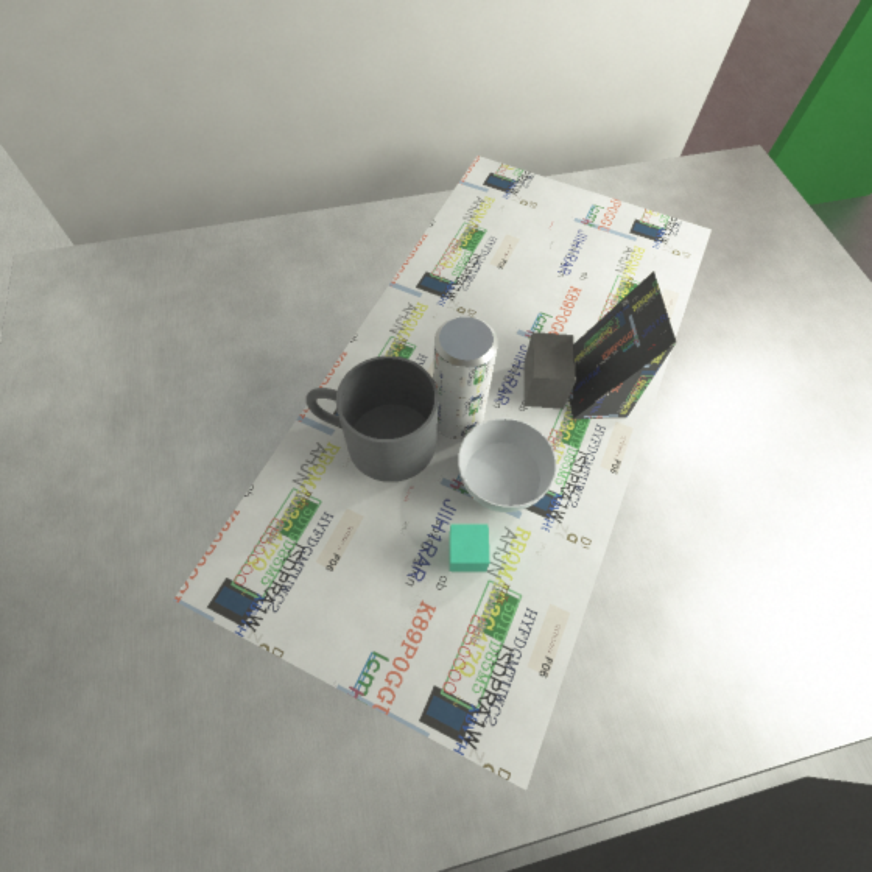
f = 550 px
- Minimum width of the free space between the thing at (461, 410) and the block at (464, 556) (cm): 10
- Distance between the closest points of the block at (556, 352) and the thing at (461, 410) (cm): 5
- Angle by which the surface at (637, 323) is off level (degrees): 66
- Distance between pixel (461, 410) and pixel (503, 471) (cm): 8
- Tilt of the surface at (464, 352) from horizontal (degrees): 2
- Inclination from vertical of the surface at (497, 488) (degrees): 90
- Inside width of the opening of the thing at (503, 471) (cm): 9
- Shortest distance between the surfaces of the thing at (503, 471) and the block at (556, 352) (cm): 4
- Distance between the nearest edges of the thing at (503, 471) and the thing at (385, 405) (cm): 3
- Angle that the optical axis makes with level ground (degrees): 62
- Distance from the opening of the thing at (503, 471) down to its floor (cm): 3
